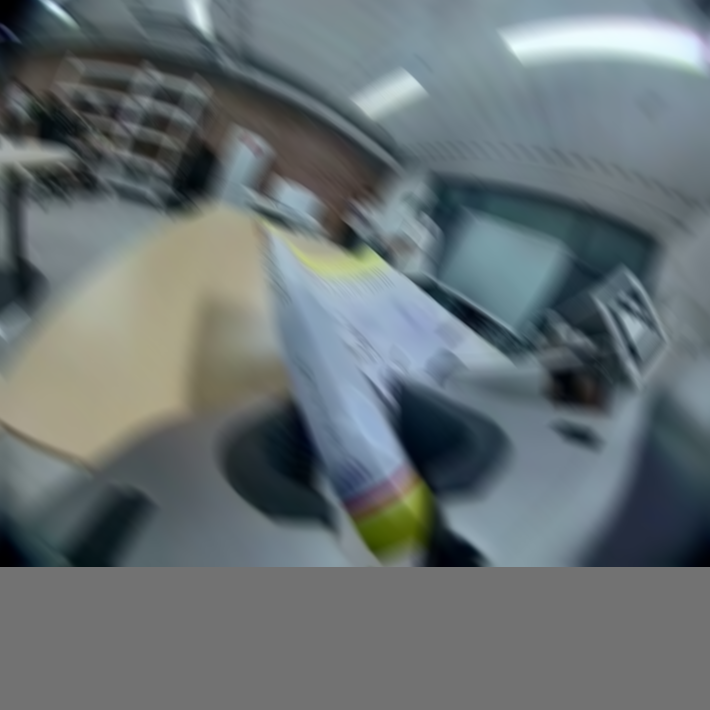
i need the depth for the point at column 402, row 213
Depth: 3.4 meters.
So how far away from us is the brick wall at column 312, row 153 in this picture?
3.1 meters, roughly.
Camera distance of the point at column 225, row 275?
Maybe 0.3 meters.
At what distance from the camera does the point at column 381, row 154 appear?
Approximately 3.4 meters.
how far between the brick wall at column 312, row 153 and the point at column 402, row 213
Approximately 2.1 meters.
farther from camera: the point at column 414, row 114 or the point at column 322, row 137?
the point at column 322, row 137
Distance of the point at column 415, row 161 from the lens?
Around 3.3 meters.
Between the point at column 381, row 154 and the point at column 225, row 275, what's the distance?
Roughly 4.1 meters in a straight line.
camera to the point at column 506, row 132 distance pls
Roughly 1.5 meters.
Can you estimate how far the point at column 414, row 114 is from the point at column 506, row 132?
The distance is about 1.3 meters.
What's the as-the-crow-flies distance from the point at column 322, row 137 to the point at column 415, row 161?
About 1.9 meters apart.
